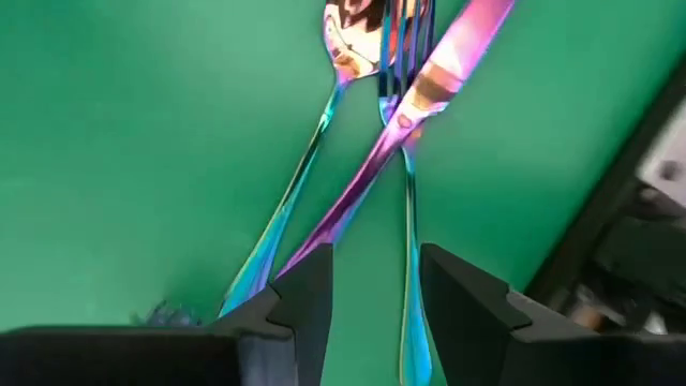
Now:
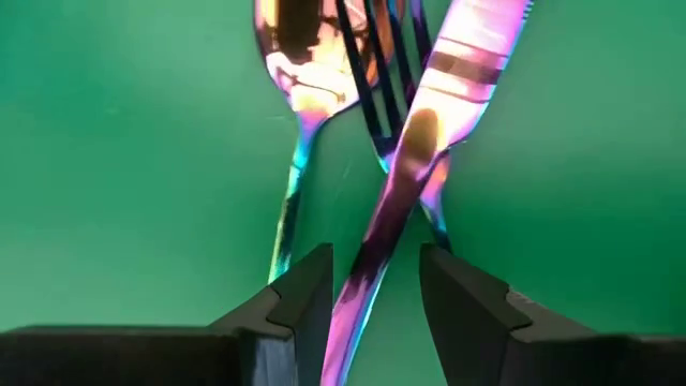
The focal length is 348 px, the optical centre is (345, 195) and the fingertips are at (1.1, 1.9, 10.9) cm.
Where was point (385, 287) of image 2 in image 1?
[357, 219]
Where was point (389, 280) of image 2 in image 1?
[362, 215]
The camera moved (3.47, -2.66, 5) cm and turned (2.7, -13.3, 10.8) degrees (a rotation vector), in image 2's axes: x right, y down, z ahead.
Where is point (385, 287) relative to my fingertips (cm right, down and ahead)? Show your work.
In image 1: (357, 219)
Lens distortion: small
Corrected for the turn = (357, 219) rotated by (-2.7, 13.3, -10.8) degrees = (446, 226)
Disparity in x = 446 - 385 = 61 px
Pixels from centre = 446 - 345 = 101 px
Depth = (focal length · move right - pixels from centre · move ahead) / disparity = (348 · 3.47 - 101 · 5) / 61 = (1207.56 - 505) / 61 = 702.56 / 61 = 11.5 cm
Right of the camera = (x - centre x) · depth / focal length = (385 - 345) · 11.5 / 348 = 1.3 cm
Down from the camera = (y - centre y) · depth / focal length = (287 - 195) · 11.5 / 348 = 3.0 cm
From the fingertips = (right, down, depth) - fingertips = (1.3, 3.0, 11.5) - (1.1, 1.9, 10.9) = (0.2, 1.1, 0.6) cm
Would the fingertips close on that exact spot? maybe
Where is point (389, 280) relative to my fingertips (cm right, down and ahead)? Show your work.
In image 1: (362, 215)
Lens distortion: small
Corrected for the turn = (362, 215) rotated by (-2.7, 13.3, -10.8) degrees = (450, 221)
Disparity in x = 450 - 389 = 61 px
Pixels from centre = 450 - 345 = 105 px
Depth = (focal length · move right - pixels from centre · move ahead) / disparity = (348 · 3.47 - 105 · 5) / 61 = (1207.56 - 525) / 61 = 682.56 / 61 = 11.2 cm
Right of the camera = (x - centre x) · depth / focal length = (389 - 345) · 11.2 / 348 = 1.4 cm
Down from the camera = (y - centre y) · depth / focal length = (280 - 195) · 11.2 / 348 = 2.7 cm
From the fingertips = (right, down, depth) - fingertips = (1.4, 2.7, 11.2) - (1.1, 1.9, 10.9) = (0.3, 0.8, 0.3) cm
Would the fingertips close on that exact spot? yes
